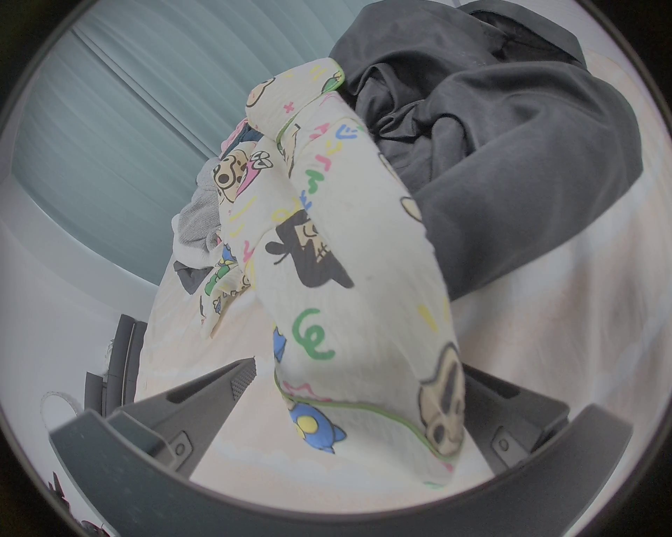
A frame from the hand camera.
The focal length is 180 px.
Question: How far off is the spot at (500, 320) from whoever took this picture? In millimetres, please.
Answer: 64 millimetres

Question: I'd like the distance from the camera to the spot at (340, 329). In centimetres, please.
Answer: 7 centimetres

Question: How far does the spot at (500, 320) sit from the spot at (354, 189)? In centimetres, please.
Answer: 9 centimetres

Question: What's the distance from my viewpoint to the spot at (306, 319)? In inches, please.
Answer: 3 inches

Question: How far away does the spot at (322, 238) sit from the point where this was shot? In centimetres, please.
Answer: 7 centimetres

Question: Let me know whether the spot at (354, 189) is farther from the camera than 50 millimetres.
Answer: yes

